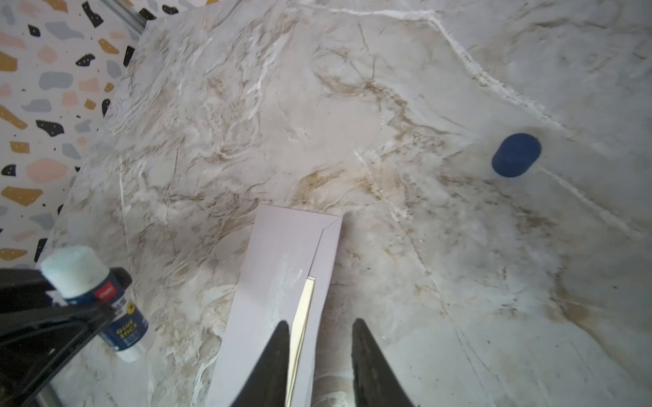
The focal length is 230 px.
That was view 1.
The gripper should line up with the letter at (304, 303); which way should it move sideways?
left
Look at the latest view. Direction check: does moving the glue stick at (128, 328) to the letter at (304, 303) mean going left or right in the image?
right
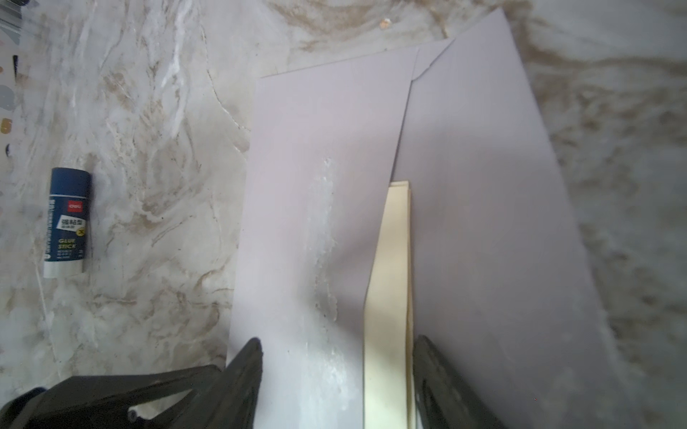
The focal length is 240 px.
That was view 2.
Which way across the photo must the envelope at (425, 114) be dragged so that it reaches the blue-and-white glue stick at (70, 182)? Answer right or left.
left
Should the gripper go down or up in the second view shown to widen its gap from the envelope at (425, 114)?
down
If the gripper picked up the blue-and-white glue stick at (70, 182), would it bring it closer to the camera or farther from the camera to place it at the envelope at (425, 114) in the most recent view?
closer
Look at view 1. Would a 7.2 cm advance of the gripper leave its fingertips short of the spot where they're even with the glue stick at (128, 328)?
no
